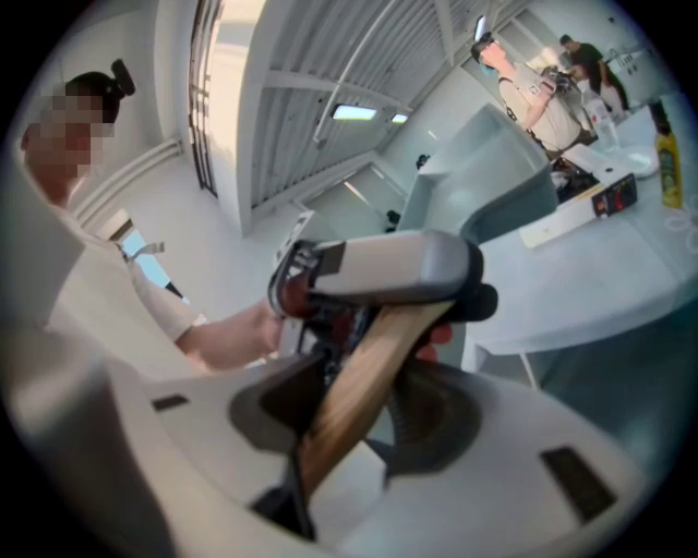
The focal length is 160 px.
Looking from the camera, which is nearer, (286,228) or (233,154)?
(233,154)

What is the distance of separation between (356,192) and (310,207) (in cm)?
156.9

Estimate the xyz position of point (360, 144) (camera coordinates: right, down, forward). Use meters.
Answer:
(0.189, -3.620, 3.877)

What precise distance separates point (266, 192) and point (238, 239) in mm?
889

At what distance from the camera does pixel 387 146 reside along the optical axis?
4925 mm

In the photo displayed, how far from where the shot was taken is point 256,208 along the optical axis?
2.369 m

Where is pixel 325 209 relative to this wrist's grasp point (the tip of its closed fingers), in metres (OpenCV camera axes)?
(-0.634, -1.526, 3.473)

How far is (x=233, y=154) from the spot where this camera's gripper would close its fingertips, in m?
1.826

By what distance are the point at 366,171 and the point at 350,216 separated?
2302mm

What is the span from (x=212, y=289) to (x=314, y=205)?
262.0cm

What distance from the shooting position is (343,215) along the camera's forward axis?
3.787 meters

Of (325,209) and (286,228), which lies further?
(325,209)

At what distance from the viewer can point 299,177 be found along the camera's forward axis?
2.843 metres

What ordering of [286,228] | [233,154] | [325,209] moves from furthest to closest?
[325,209] > [286,228] > [233,154]

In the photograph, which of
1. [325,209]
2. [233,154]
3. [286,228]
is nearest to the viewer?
[233,154]

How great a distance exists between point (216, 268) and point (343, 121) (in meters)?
3.260

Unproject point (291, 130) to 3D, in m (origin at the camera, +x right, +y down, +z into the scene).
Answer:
(-0.805, -1.875, 1.654)

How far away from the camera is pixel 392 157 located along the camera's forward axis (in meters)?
5.095

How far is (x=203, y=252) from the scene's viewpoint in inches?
74.36

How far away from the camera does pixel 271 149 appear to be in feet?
5.494

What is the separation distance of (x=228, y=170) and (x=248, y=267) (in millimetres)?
1369

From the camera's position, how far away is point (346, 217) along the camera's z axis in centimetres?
381.1

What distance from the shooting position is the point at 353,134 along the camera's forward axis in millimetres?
3114

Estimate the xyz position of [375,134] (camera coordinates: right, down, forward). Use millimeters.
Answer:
(661, -4192, 4030)
